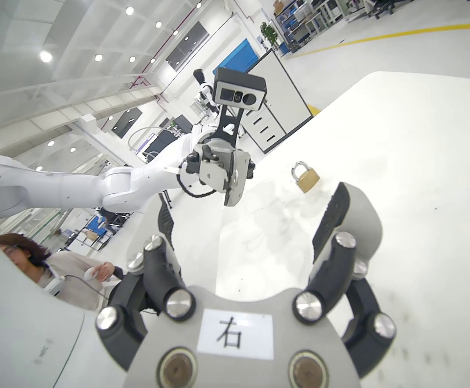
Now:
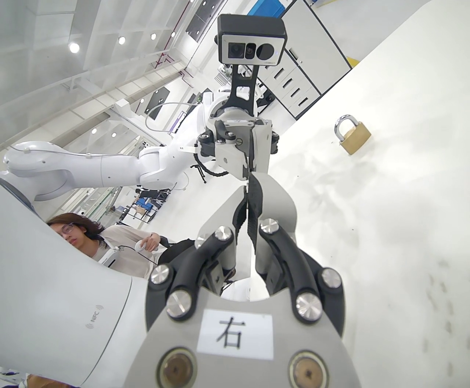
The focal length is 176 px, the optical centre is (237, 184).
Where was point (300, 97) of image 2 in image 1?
[268, 134]
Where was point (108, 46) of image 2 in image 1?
[83, 61]
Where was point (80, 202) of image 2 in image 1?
[21, 222]
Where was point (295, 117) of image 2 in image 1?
[263, 151]
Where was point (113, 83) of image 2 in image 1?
[82, 97]
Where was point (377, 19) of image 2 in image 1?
[332, 76]
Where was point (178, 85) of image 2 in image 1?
[152, 108]
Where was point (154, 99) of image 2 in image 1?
[124, 117]
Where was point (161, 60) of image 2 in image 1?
[137, 82]
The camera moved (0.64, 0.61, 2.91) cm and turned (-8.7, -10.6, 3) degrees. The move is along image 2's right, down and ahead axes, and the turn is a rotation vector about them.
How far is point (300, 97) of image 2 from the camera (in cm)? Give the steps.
Same point in image 1: (268, 134)
Lens distortion: small
Corrected for the turn = (268, 134) rotated by (8.7, 10.6, -3) degrees = (302, 97)
Disparity in x = 302 - 300 = 2 px, too small to triangulate
Estimated depth ~ 209.3 cm
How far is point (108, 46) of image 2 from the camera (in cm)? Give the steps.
Same point in image 1: (83, 61)
Lens distortion: too large to triangulate
Estimated depth ~ 365.3 cm
